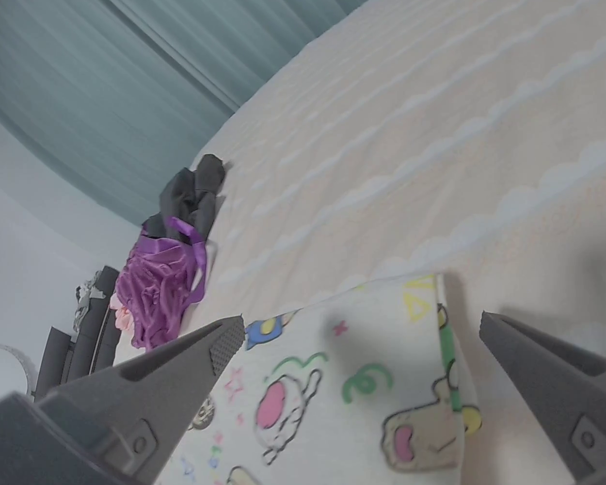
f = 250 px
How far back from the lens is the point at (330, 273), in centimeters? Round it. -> roughly 19 centimeters
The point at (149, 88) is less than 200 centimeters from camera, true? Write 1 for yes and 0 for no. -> 1
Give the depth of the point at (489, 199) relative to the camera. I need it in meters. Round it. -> roughly 0.11 meters
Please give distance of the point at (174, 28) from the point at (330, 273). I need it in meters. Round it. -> roughly 1.57 meters
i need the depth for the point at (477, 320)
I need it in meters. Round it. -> roughly 0.10 meters
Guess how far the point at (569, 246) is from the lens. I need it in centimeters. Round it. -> roughly 7 centimeters
